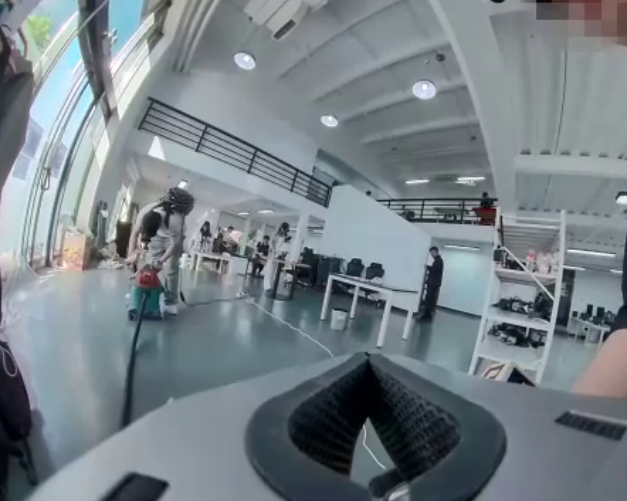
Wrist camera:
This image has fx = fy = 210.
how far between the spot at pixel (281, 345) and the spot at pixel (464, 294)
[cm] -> 600.2 cm
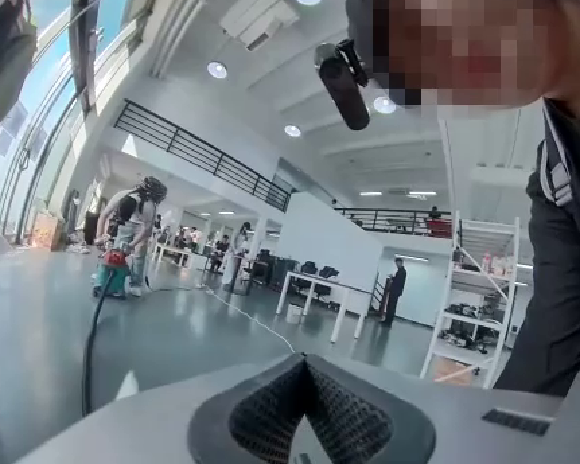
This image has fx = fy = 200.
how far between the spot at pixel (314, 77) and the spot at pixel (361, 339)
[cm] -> 676.2 cm
